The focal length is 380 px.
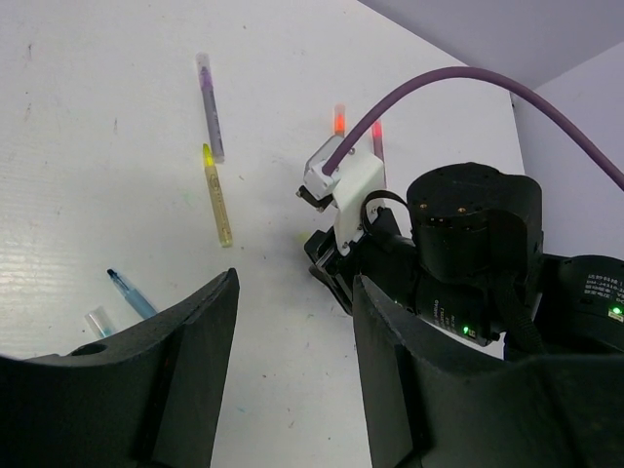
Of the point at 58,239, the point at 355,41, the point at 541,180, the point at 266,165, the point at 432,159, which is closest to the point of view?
the point at 58,239

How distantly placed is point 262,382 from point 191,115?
0.906 ft

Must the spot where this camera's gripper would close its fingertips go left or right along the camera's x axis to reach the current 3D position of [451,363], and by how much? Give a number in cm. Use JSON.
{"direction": "right", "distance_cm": 3.1}

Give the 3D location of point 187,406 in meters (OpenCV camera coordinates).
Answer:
(-0.029, 0.040, 0.091)

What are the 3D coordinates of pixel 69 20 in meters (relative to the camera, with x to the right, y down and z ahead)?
(-0.220, -0.197, 0.344)

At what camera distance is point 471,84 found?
71.9cm

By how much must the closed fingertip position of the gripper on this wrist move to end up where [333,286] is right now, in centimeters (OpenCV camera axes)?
(2.7, 2.6, 18.9)

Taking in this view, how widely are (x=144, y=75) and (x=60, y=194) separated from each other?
0.14 metres

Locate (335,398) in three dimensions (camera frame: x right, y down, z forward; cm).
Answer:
(2.7, 17.3, 40.7)

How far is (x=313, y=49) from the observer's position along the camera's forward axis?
50.7cm

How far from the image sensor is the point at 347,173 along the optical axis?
0.27 m

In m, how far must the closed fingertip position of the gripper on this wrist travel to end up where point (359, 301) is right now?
0.03

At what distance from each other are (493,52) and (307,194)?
0.64 metres

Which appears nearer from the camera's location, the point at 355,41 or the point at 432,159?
the point at 355,41

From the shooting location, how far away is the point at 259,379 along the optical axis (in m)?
0.37

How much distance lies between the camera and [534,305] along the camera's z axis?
0.23 metres

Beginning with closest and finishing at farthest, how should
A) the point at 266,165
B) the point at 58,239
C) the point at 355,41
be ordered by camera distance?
1. the point at 58,239
2. the point at 266,165
3. the point at 355,41

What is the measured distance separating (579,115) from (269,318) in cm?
74.3

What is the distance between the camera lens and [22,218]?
292mm

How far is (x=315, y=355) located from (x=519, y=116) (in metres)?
0.74

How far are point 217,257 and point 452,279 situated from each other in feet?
0.74

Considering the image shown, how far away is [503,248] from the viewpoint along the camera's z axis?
20.6 cm

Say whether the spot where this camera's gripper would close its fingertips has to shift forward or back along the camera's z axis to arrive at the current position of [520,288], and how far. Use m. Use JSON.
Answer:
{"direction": "forward", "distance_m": 0.064}

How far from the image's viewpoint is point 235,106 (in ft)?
1.38

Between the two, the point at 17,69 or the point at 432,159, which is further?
the point at 432,159

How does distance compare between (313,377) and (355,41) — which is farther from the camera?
(355,41)

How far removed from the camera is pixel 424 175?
23.3 cm
